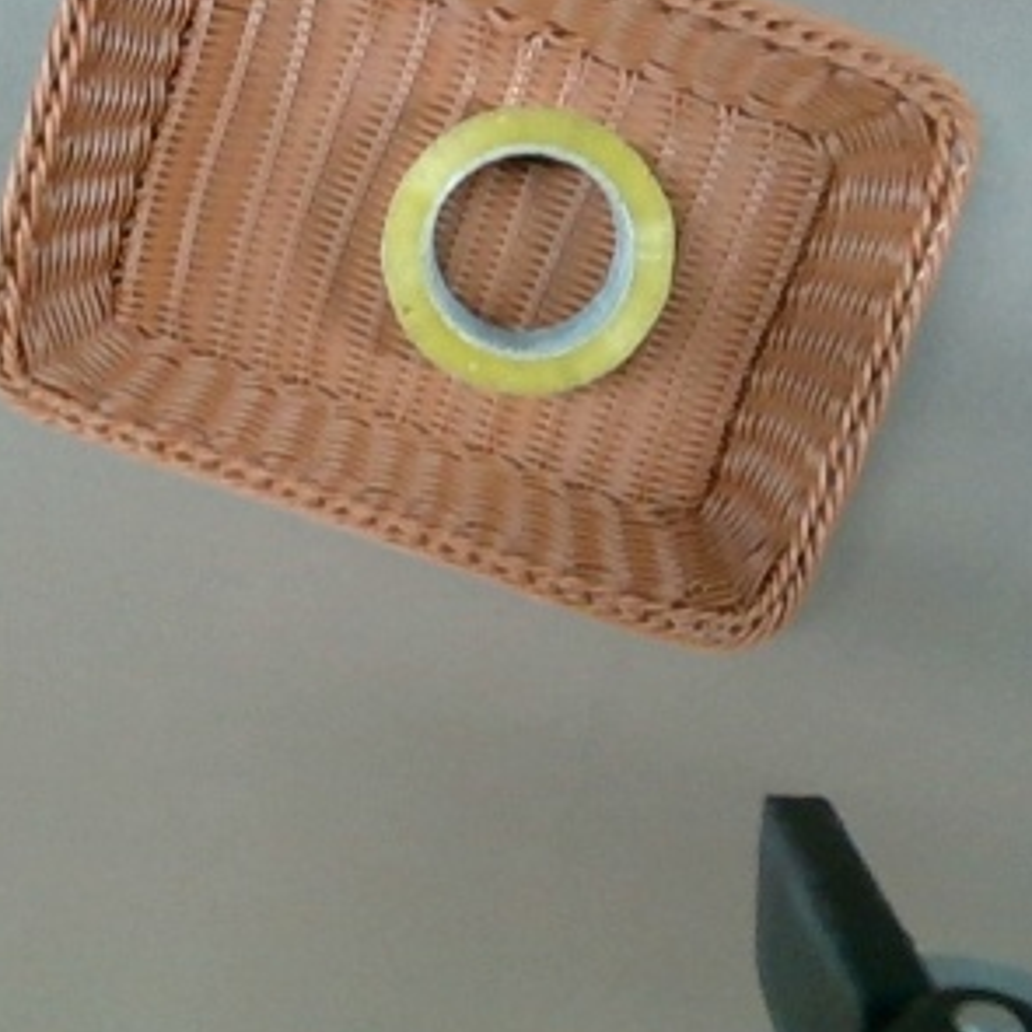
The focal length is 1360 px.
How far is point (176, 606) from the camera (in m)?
0.61
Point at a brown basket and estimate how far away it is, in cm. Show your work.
Pixel: (292, 1)
Edge pixels: (44, 77), (892, 375)
Span in the image = √((892 - 44)² + (375 - 77)²) = 899 px
Physical span ≈ 34.2 cm
Depth = focal length × physical span / span in the image = 1360 × 34.2 / 899 = 51.7 cm
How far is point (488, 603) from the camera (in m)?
0.61
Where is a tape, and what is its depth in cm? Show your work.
Pixel: (495, 358)
Edge pixels: (383, 251), (673, 251)
Span in the image = 673 - 383 = 290 px
Physical span ≈ 11.2 cm
Depth = focal length × physical span / span in the image = 1360 × 11.2 / 290 = 52.5 cm
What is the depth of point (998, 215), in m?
0.58
